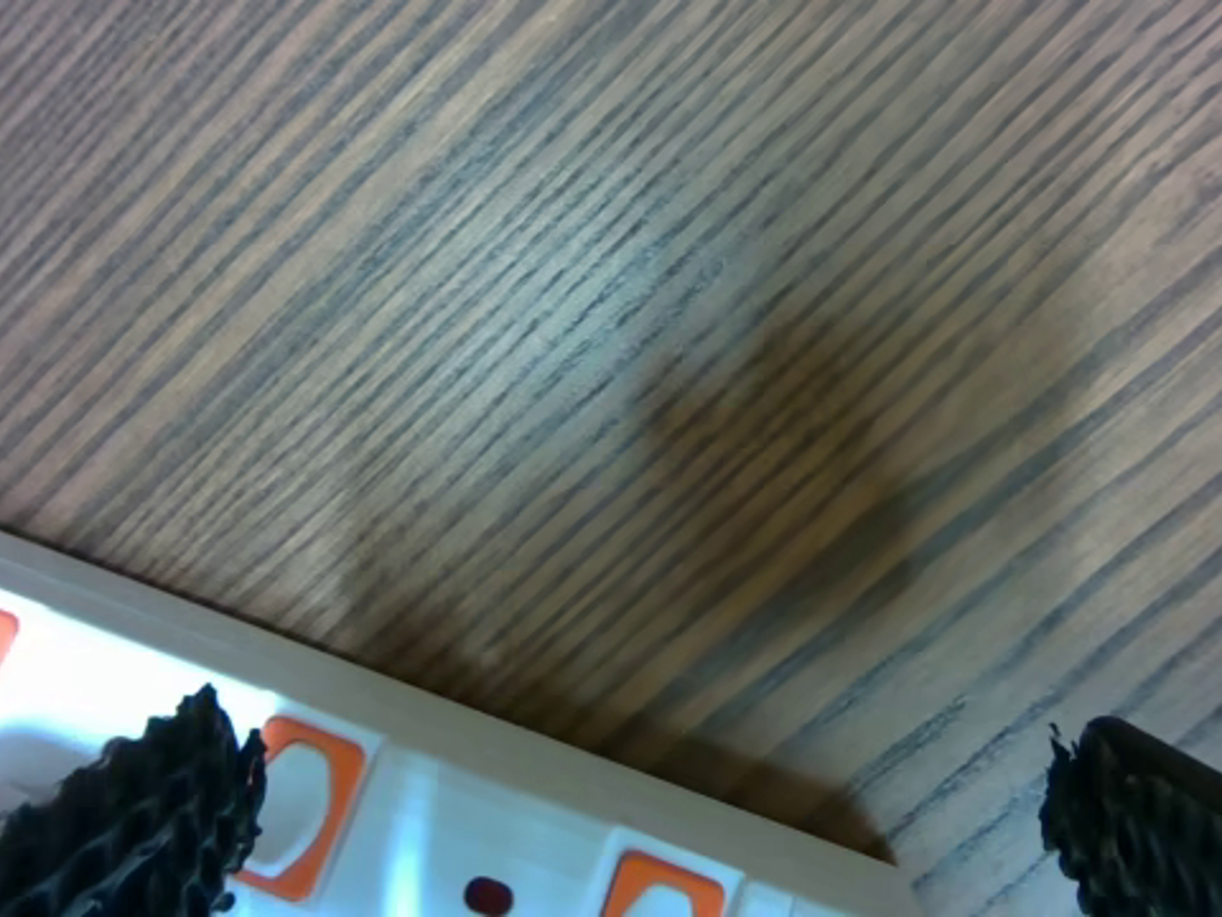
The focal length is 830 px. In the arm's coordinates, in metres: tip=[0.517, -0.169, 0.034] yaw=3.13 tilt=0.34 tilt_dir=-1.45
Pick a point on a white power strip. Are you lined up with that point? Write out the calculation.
White power strip: at (436, 811)
Spot straight below the gripper: (685, 654)
Error right in the image ≈ -0.034 m
Error up in the image ≈ -0.016 m
Image right, in the arm's axes = (cos(yaw), sin(yaw)) = (cos(3.13), sin(3.13)) = (-1.000, 0.012)
Image up, in the arm's axes = (-sin(yaw), cos(yaw)) = (-0.012, -1.000)
Move = error right × image right + error up × image up = -0.034 × (-1.000, 0.012) + (-0.016) × (-0.012, -1.000) = (0.034, 0.016) m
New position = tip + move = (0.517, -0.169) + (0.034, 0.016) = (0.551, -0.153) m
Distance to move = √(0.034² + 0.016²) = 0.038 m
Lined up (within 0.02 m)? 0.038 ≥ 0.02, so no
